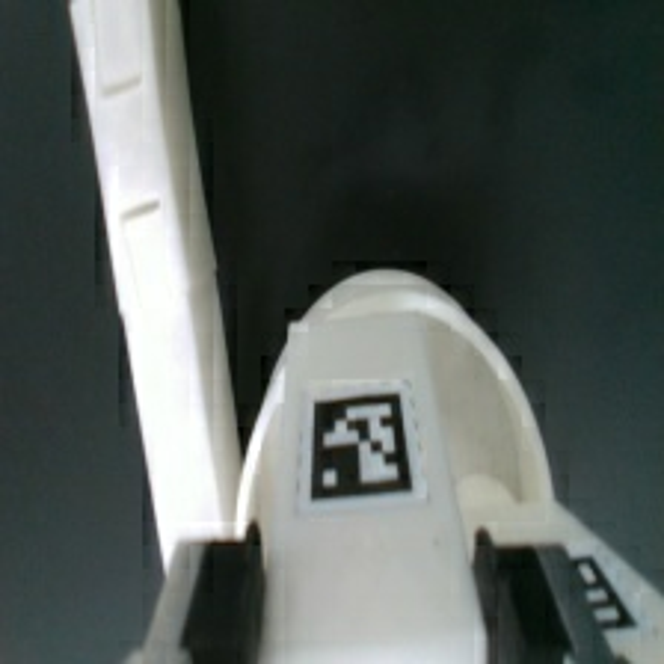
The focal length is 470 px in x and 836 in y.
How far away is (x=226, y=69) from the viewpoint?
16.2 centimetres

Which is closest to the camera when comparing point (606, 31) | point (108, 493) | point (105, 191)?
point (105, 191)

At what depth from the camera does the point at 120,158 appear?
134mm

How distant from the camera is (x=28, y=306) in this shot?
0.563ft

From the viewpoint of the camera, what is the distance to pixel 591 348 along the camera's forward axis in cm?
16.9

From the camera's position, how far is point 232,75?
162 millimetres

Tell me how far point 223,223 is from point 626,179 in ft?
0.464

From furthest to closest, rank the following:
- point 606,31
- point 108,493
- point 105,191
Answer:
1. point 108,493
2. point 606,31
3. point 105,191

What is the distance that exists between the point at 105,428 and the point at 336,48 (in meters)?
0.116

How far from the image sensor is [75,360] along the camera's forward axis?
174 millimetres

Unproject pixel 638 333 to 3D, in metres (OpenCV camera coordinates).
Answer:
(0.108, 0.001, 0.168)

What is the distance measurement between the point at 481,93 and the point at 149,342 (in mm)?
118

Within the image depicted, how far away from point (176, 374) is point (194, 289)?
0.015 m

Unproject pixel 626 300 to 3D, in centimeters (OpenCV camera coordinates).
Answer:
(10.3, -0.5, 16.7)

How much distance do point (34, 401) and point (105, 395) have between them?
27mm

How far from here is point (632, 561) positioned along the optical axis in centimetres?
17.7

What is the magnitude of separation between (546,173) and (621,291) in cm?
3.6

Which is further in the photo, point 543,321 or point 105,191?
point 543,321

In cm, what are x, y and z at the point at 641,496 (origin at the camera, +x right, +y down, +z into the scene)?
(11.3, 3.6, 17.4)

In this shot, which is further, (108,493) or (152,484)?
(108,493)

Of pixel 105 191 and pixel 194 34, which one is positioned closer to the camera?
pixel 105 191

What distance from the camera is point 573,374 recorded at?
0.559 ft

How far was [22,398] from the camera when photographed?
0.175m
